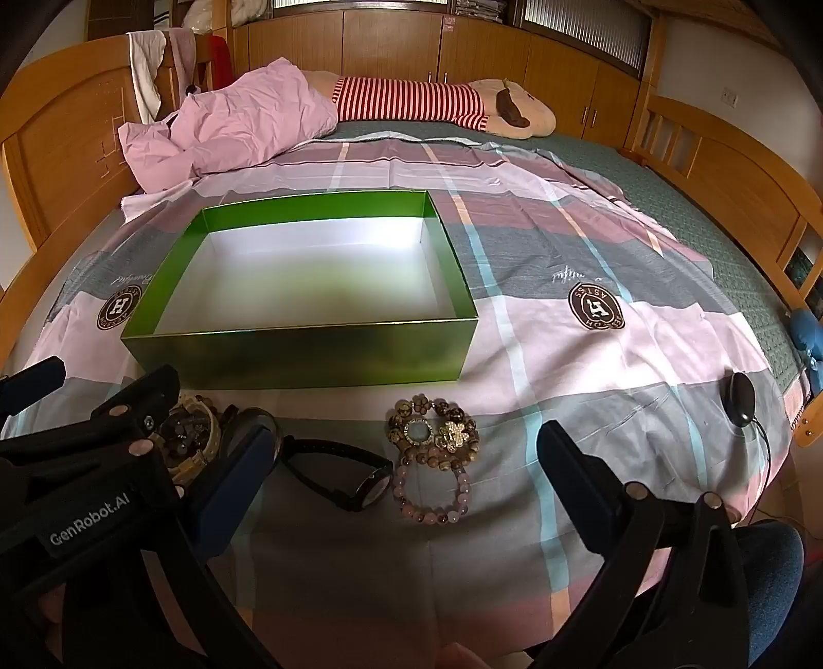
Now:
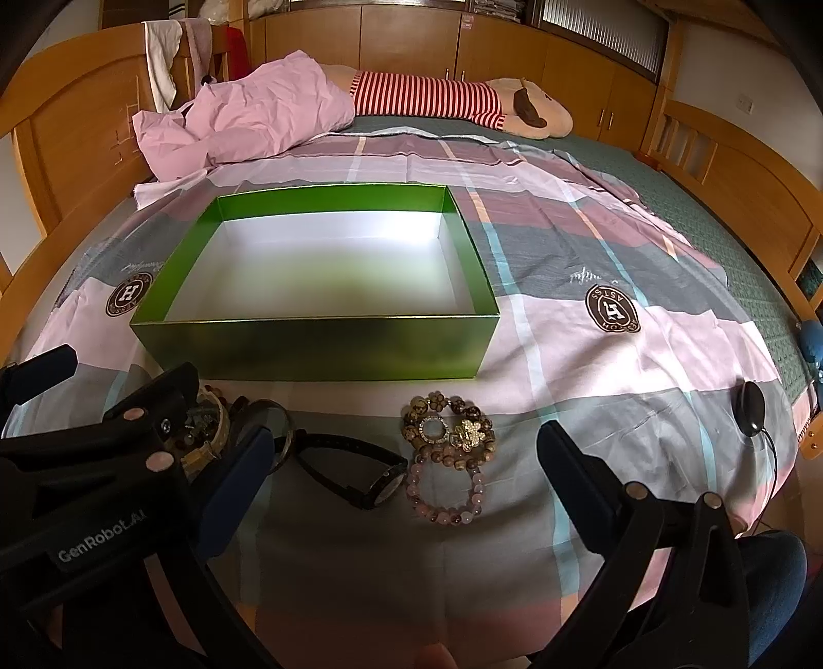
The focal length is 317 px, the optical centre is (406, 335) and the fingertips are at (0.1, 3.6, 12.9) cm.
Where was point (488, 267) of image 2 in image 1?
[468, 270]
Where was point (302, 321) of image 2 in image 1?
[289, 330]
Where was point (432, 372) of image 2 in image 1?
[416, 376]
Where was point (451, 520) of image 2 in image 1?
[438, 519]
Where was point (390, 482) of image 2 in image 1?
[376, 484]
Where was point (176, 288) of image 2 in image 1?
[165, 301]
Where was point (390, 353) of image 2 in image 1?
[374, 358]
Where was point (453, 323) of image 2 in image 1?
[435, 328]
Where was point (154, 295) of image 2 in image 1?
[144, 307]
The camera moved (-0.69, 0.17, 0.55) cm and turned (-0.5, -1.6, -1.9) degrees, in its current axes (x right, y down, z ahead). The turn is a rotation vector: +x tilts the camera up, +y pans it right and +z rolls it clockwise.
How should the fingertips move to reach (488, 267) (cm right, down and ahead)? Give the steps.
Match in image 1: (468, 270)
Lens distortion: small
Corrected for the turn = (468, 270) rotated by (0.5, 1.6, 1.9) degrees = (480, 269)
Shift in x = 480 - 488 = -8 px, too small to triangulate
Depth ≈ 34.3 cm
Right of the camera ≈ 9.2 cm
Down from the camera ≈ -7.7 cm
From the fingertips = (right, down, depth) - fingertips = (9.2, -7.7, 34.3) - (0.1, 3.6, 12.9) = (9.1, -11.3, 21.4) cm
Between the fingers? no
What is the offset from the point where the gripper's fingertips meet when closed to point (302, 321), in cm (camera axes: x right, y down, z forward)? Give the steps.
Match in image 1: (289, 330)
Lens distortion: small
Corrected for the turn = (289, 330) rotated by (0.5, 1.6, 1.9) degrees = (299, 324)
Shift in x = 299 - 302 = -3 px, too small to triangulate
Depth ≈ 18.2 cm
Right of the camera ≈ -6.2 cm
Down from the camera ≈ -0.8 cm
From the fingertips = (right, down, depth) - fingertips = (-6.2, -0.8, 18.2) - (0.1, 3.6, 12.9) = (-6.3, -4.4, 5.3) cm
Between the fingers? no
